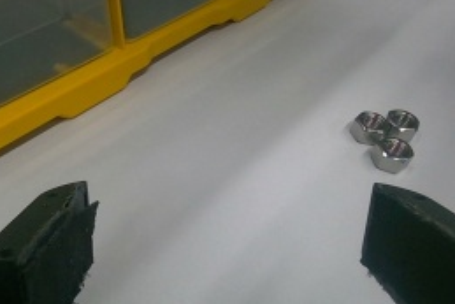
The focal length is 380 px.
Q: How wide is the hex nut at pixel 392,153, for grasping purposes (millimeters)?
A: About 22mm, judging by the image.
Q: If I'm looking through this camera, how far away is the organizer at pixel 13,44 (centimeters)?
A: The organizer at pixel 13,44 sits about 21.9cm away.
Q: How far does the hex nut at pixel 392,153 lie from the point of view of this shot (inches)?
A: 9.4in, roughly.
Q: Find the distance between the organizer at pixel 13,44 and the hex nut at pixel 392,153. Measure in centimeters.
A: About 23.8cm, straight-line.
